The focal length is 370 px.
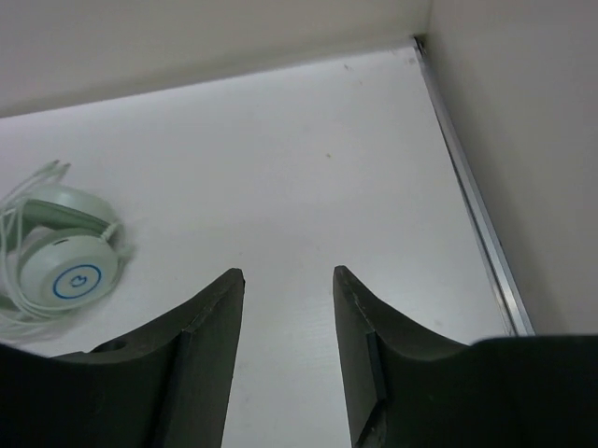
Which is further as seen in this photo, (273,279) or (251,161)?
(251,161)

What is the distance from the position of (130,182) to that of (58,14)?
25.8 centimetres

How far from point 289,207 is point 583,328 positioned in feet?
1.088

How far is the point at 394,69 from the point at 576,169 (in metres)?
0.340

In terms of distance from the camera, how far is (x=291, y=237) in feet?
1.524

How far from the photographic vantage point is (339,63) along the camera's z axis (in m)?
0.592

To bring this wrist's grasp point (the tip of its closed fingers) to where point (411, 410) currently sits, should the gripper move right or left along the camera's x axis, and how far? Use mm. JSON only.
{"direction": "right", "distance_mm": 21}

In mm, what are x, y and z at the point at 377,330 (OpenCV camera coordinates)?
(17, 23, 82)

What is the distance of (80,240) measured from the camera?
412 mm

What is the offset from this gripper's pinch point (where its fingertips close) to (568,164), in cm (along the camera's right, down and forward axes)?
(23.4, -7.2, 16.2)

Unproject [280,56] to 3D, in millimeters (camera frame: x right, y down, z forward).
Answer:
(-34, -285, 616)

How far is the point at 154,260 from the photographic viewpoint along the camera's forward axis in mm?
477

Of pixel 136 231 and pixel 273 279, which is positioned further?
pixel 136 231

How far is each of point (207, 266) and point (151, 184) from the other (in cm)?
16.7

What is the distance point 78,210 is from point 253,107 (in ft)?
0.945

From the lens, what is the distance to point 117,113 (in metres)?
0.616

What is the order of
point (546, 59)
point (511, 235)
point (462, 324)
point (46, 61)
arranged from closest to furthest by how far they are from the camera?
point (546, 59), point (462, 324), point (511, 235), point (46, 61)

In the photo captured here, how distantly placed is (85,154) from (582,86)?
0.636 m

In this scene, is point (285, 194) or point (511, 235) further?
point (285, 194)

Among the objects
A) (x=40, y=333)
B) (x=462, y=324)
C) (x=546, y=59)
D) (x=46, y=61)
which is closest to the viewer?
(x=546, y=59)

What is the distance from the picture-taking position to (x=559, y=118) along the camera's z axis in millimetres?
314

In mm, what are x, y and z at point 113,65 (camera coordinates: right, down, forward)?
(-310, -266, 604)

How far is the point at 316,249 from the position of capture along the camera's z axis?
0.452 m

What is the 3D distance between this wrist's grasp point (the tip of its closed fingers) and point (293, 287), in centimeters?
29.0

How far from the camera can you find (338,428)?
1.186 feet

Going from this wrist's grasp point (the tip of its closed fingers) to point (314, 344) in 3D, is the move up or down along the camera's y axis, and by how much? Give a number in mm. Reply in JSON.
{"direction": "down", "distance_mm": 110}

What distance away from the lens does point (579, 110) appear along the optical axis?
0.288 meters
